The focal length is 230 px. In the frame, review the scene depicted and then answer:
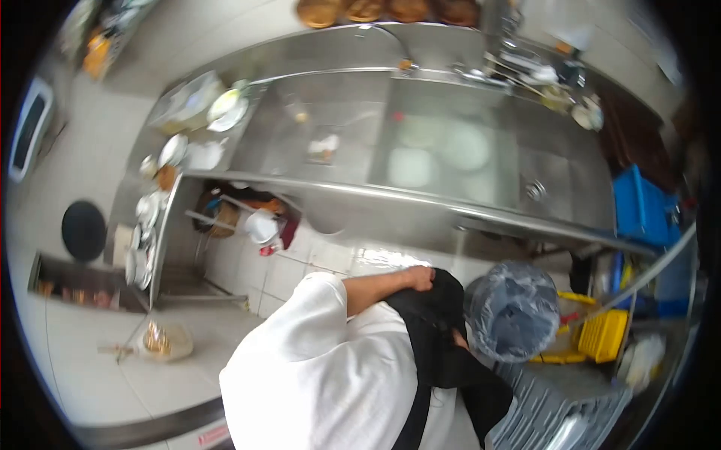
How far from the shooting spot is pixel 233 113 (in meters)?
0.856

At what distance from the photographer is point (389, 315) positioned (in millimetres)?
411

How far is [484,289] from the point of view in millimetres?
735

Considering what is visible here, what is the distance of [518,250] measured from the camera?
115.1 cm

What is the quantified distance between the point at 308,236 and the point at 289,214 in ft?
0.657

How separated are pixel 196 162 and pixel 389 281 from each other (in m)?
1.043

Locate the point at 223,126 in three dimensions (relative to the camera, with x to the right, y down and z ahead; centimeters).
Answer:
(-64.1, -42.5, 87.4)

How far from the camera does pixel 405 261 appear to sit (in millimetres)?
1373

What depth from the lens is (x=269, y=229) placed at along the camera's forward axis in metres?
1.554

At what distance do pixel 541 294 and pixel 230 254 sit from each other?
79.51 inches

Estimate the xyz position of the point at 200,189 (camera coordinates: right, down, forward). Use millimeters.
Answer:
(-1290, -225, 1513)

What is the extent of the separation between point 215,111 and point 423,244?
1341 millimetres

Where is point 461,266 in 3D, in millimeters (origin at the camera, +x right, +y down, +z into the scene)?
(610, 300, 1308)

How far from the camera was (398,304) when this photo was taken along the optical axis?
454 millimetres

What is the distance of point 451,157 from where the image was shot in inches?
32.21

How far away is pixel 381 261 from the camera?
1406 mm

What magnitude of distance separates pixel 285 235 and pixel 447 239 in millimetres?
1053
